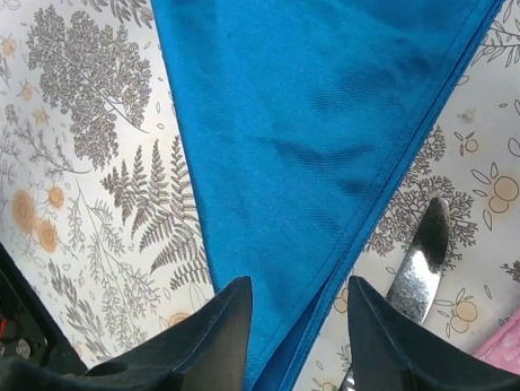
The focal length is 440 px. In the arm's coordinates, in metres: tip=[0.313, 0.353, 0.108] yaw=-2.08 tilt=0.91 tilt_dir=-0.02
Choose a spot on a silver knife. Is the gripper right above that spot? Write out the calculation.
Silver knife: at (411, 293)
Spot straight below the gripper: (391, 252)
Error right in the picture: about 0.011 m
Error up in the picture: about -0.020 m
Picture right, in the arm's axes = (cos(yaw), sin(yaw)) = (cos(-2.08), sin(-2.08)) = (-0.487, -0.873)
Picture up, in the arm's axes = (-sin(yaw), cos(yaw)) = (0.873, -0.487)
Move = error right * picture right + error up * picture up = 0.011 * (-0.487, -0.873) + (-0.020) * (0.873, -0.487) = (-0.023, 0.000) m
Target = tip + move = (0.313, 0.353) + (-0.023, 0.000) = (0.290, 0.353) m
Length of the move = sqrt((-0.023)^2 + 0.000^2) = 0.023 m
Lined up (within 0.02 m)? 0.023 >= 0.02, so no
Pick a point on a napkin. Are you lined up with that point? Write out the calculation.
Napkin: at (316, 66)
Spot straight below the gripper: (391, 252)
Error right in the picture: about -0.041 m
Error up in the picture: about 0.095 m
Picture right, in the arm's axes = (cos(yaw), sin(yaw)) = (cos(-2.08), sin(-2.08)) = (-0.487, -0.873)
Picture up, in the arm's axes = (-sin(yaw), cos(yaw)) = (0.873, -0.487)
Move = error right * picture right + error up * picture up = -0.041 * (-0.487, -0.873) + 0.095 * (0.873, -0.487) = (0.103, -0.010) m
Target = tip + move = (0.313, 0.353) + (0.103, -0.010) = (0.416, 0.343) m
Length of the move = sqrt(0.103^2 + (-0.010)^2) = 0.103 m
Lined up (within 0.02 m)? 0.103 >= 0.02, so no
